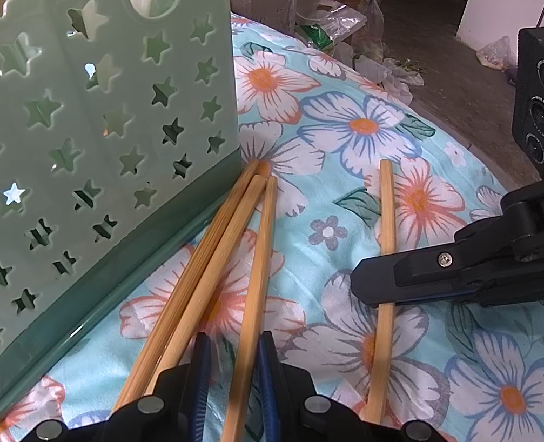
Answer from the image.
- What's the z-distance of the floral cloth at [504, 388] from the camera, in millimetres? A rough figure will do.
- 109 millimetres.
- How much distance separates the camera from the green star-punched holder at [18, 161], in millimetres? A rough figure will do.
- 65 millimetres.
- How long would a straight line from the floral cloth at [504, 388] to the green star-punched holder at [18, 161] be, in millimetres? A rough figure will do.
- 198 millimetres.
- Please tell me whether the surface at [261, 156] or the surface at [119, 76] is farther from the camera.
- The surface at [261, 156].
